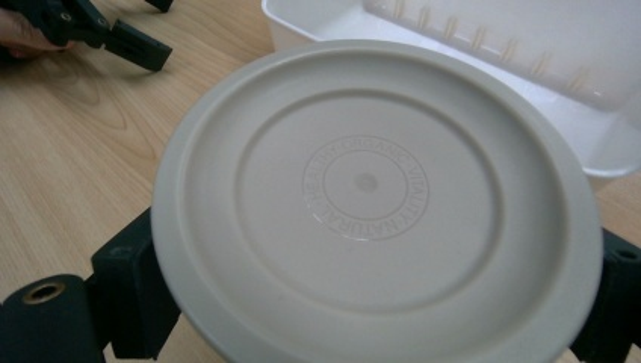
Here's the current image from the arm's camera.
> Pixel 280,34 is how far from the camera?
A) 0.386 metres B) 0.211 metres
B) 0.211 metres
> I want to know how far pixel 100,227 is from the camera.
A) 0.351 metres B) 0.180 metres
B) 0.180 metres
> Depth ordering question: pixel 46,71 in front of pixel 549,103 relative to the camera?
A) Yes B) No
B) No
> i need the depth for pixel 35,139
A) 0.317 metres B) 0.221 metres
B) 0.221 metres
> Distance between pixel 548,24 and pixel 139,102 please
A) 0.140 metres B) 0.293 metres
B) 0.293 metres
